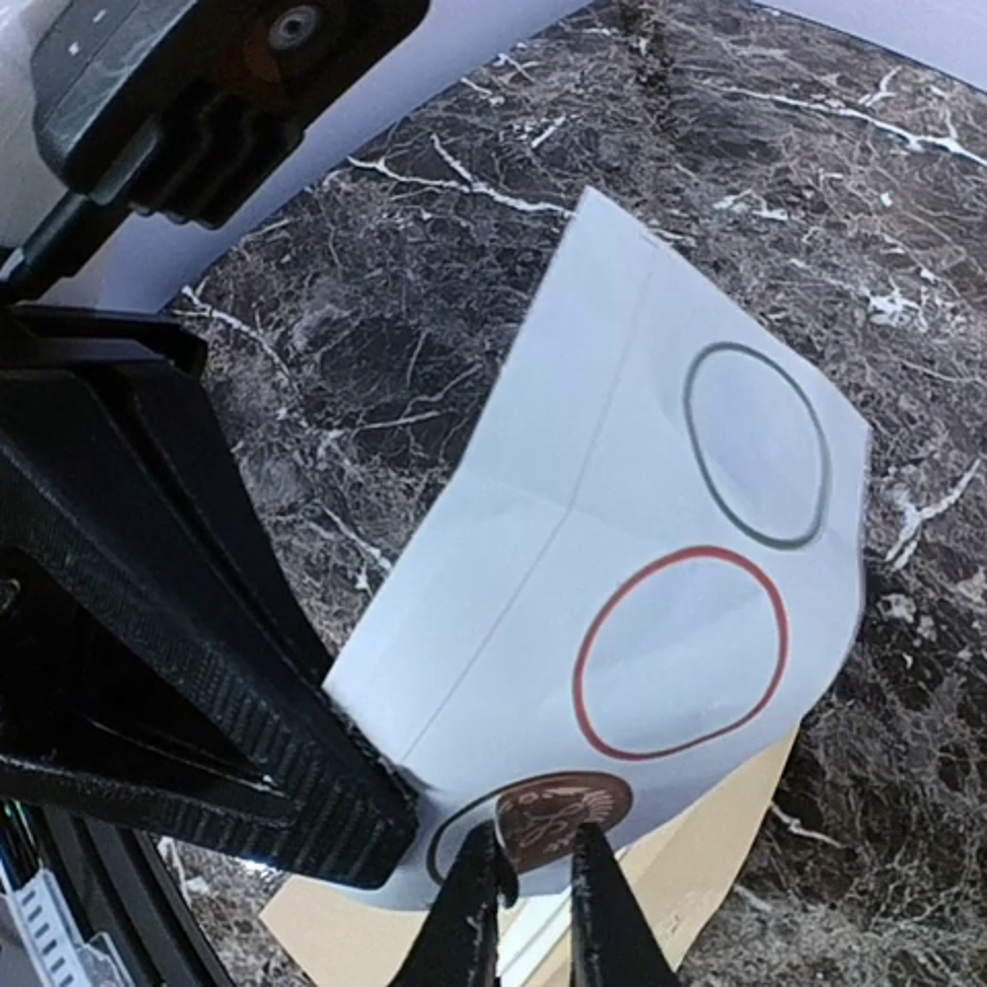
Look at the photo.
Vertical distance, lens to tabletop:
28.1 centimetres
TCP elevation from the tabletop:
17.7 centimetres
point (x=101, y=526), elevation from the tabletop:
23.0 centimetres
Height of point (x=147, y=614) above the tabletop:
22.3 centimetres
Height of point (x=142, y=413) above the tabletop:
22.3 centimetres
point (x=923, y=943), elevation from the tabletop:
0.0 centimetres
